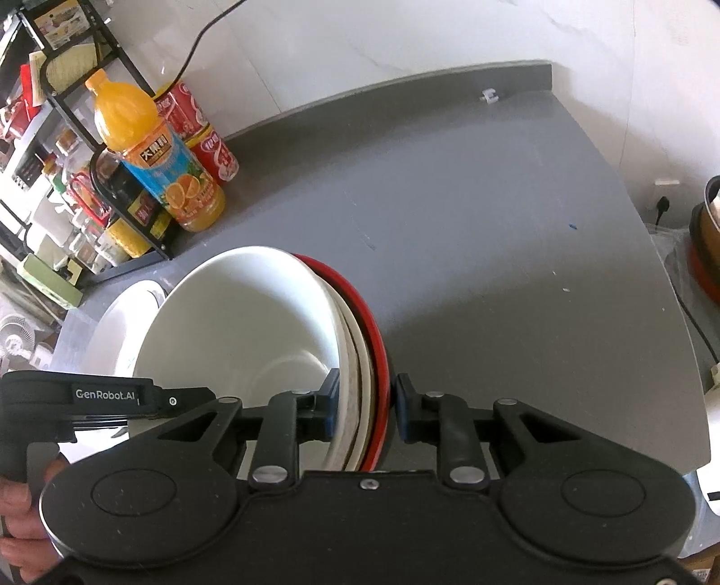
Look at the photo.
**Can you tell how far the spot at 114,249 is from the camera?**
461 mm

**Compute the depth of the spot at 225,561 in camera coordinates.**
34 mm

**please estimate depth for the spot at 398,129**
433 mm

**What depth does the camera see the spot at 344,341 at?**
116 mm

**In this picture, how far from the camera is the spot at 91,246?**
464 mm

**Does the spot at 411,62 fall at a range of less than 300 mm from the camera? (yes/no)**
No

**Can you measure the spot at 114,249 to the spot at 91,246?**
76 mm

